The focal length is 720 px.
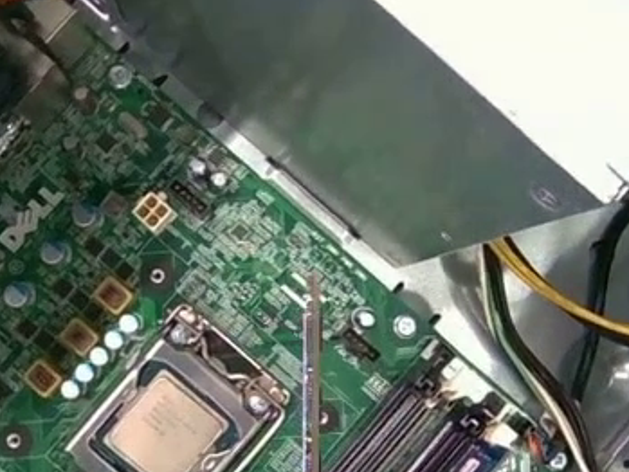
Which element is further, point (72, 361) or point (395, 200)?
point (72, 361)

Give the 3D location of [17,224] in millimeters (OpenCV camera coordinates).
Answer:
(-103, -4, 243)

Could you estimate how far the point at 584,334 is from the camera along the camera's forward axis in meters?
0.27

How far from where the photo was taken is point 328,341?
25.0cm

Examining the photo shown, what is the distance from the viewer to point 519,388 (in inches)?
10.24

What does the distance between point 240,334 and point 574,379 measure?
0.412 feet

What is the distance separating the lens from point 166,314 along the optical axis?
0.24m

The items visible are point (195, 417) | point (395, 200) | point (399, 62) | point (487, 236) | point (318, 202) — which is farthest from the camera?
point (318, 202)

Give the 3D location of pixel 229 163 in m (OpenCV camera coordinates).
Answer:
(-0.030, -0.025, 0.253)

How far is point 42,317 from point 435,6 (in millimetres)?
179

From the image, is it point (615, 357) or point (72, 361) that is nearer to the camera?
point (72, 361)

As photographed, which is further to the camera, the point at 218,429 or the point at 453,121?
the point at 218,429

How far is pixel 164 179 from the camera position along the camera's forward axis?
0.25 meters

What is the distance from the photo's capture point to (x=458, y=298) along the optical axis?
0.873 ft

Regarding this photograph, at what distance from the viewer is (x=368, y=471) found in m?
0.24

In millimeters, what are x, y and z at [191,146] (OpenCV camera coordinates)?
(-43, -31, 252)

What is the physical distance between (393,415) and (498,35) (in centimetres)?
15.7

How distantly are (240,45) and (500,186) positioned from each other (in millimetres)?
80

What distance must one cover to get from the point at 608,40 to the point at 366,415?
0.533 ft

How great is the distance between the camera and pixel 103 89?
0.25 m

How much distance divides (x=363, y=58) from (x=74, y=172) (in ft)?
0.47

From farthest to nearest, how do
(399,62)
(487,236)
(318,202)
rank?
(318,202) > (487,236) > (399,62)

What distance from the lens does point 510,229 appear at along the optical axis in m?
0.15
